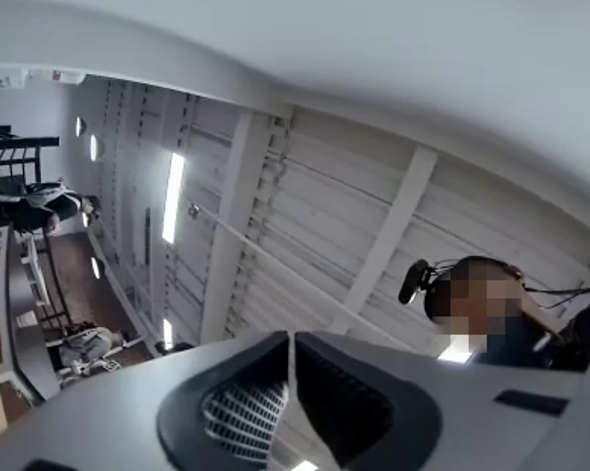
Query: The spot at (232, 12) and the spot at (387, 87): which is further from the camera?
a. the spot at (232, 12)
b. the spot at (387, 87)
Result: b. the spot at (387, 87)
Query: Say which is more distant from the camera: the spot at (386, 117) or the spot at (328, 206).
a. the spot at (328, 206)
b. the spot at (386, 117)
Result: a. the spot at (328, 206)
Query: Find the distance between the spot at (381, 87) and the camera.
a. 1.85 meters
b. 0.90 meters
c. 0.21 meters
d. 0.44 meters
Result: b. 0.90 meters
Query: please estimate depth for the spot at (153, 140)
a. 2.38 meters
b. 3.40 meters
Result: b. 3.40 meters
Query: Work out how far the spot at (267, 235) is from the camera's viewpoint.
a. 3.94 meters
b. 2.58 meters
Result: b. 2.58 meters
Query: Measure the straight-line distance from the spot at (328, 206) to the spot at (387, 87).
a. 1.30 meters
b. 2.17 meters
Result: a. 1.30 meters
